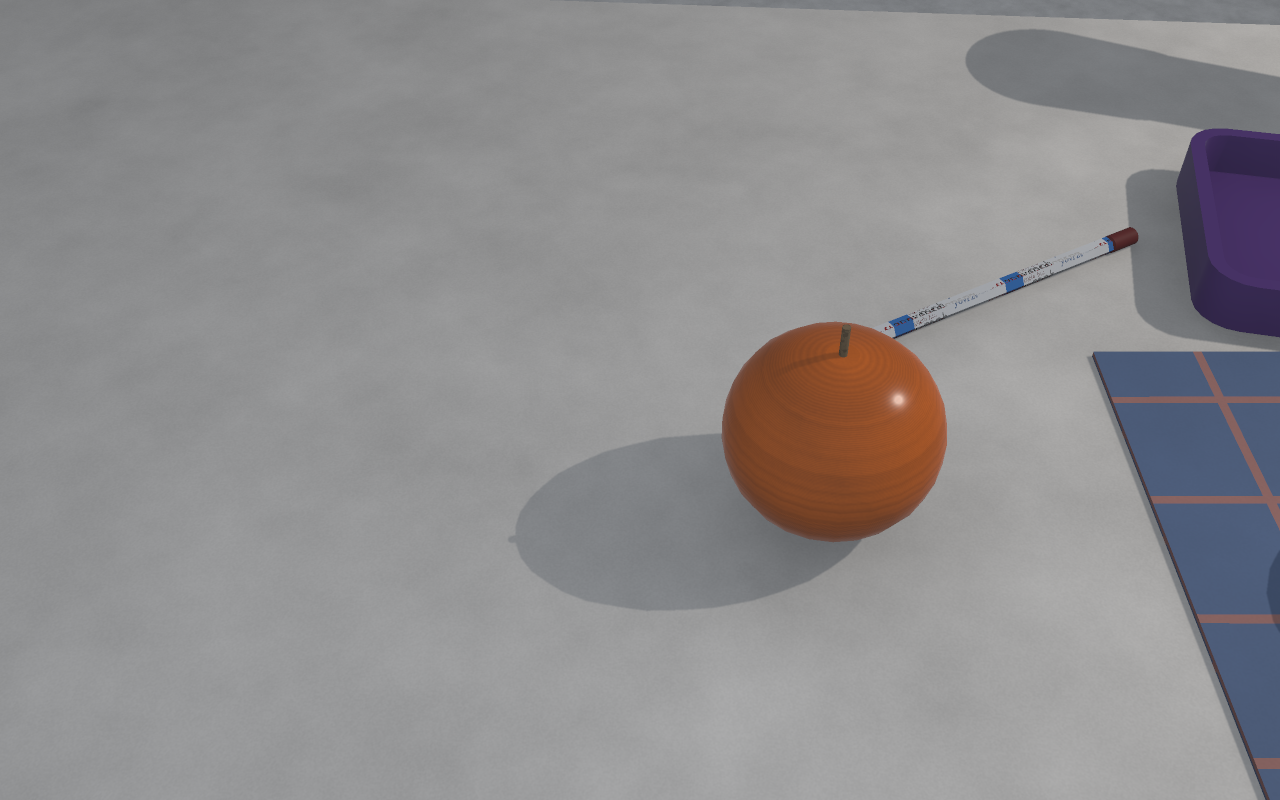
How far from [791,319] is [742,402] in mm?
109

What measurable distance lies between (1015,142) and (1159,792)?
315 mm

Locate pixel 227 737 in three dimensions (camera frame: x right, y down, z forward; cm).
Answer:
(-11.2, 9.2, 32.0)

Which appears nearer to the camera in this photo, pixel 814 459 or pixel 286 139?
pixel 814 459

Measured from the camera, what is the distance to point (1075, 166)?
20.27 inches

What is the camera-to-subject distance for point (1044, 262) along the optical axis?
17.91 inches

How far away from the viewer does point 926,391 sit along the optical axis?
33.7cm

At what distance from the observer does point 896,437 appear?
326mm

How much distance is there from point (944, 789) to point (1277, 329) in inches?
9.09

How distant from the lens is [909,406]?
12.98 inches

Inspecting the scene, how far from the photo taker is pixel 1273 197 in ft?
1.595

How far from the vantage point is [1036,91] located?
0.562 metres

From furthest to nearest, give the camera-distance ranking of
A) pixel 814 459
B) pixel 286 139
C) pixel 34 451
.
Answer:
pixel 286 139
pixel 34 451
pixel 814 459

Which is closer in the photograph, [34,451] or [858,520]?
[858,520]

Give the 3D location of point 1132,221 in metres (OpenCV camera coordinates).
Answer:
(0.202, -0.073, 0.485)

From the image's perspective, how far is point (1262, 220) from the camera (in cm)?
47.5

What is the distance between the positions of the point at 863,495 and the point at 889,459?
1.2cm

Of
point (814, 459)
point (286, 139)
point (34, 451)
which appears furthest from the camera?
point (286, 139)

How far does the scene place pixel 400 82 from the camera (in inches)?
22.82

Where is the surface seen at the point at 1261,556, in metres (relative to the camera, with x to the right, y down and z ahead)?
(0.187, 0.047, 0.356)

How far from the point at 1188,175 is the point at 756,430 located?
25.9 centimetres

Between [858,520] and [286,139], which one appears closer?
[858,520]

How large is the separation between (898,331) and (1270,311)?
0.431 ft
